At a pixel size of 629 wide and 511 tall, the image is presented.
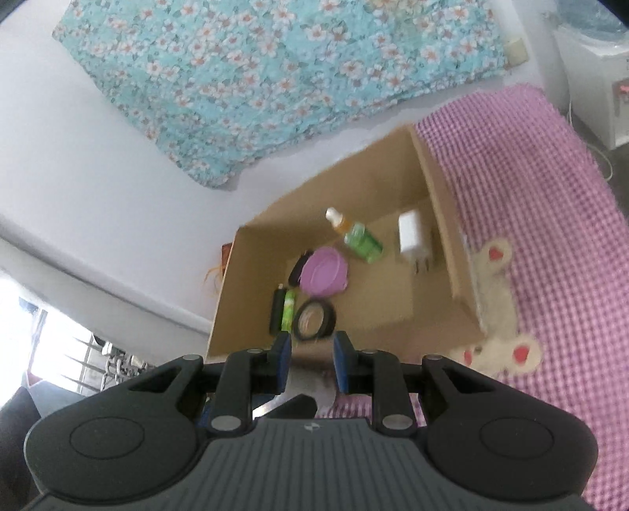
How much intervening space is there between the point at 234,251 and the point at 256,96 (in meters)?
0.64

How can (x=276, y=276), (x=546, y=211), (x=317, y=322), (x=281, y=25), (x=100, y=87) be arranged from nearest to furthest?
1. (x=546, y=211)
2. (x=317, y=322)
3. (x=276, y=276)
4. (x=281, y=25)
5. (x=100, y=87)

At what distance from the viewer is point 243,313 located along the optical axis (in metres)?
0.39

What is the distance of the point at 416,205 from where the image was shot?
359 mm

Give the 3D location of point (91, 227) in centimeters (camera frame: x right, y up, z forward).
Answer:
(-69.8, 13.8, 73.1)

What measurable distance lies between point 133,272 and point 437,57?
111.4 cm

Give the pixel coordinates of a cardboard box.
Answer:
[440, 188]

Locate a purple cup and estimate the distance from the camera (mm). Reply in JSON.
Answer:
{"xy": [324, 275], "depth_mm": 389}

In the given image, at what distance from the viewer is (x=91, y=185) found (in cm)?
74.7

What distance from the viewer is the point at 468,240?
0.28m

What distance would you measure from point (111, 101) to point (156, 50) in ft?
1.08

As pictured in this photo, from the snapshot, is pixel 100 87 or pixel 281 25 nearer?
pixel 281 25

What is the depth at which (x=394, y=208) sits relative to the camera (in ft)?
1.23

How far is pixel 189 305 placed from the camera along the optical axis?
912 millimetres

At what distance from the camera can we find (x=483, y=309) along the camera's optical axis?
0.803 feet

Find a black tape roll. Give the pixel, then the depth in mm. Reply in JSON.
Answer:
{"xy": [316, 319], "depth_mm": 379}

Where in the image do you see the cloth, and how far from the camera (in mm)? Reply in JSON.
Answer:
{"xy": [550, 196], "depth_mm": 227}

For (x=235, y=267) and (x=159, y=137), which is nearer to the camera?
(x=235, y=267)

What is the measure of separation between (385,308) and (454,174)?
194 mm

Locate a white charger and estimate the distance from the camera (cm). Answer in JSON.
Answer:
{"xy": [411, 238], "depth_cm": 28.9}

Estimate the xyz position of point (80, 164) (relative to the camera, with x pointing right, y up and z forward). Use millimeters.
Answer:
(-785, 361, 718)

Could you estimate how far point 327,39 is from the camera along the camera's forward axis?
613mm

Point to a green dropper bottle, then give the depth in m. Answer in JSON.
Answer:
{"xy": [357, 236], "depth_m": 0.331}
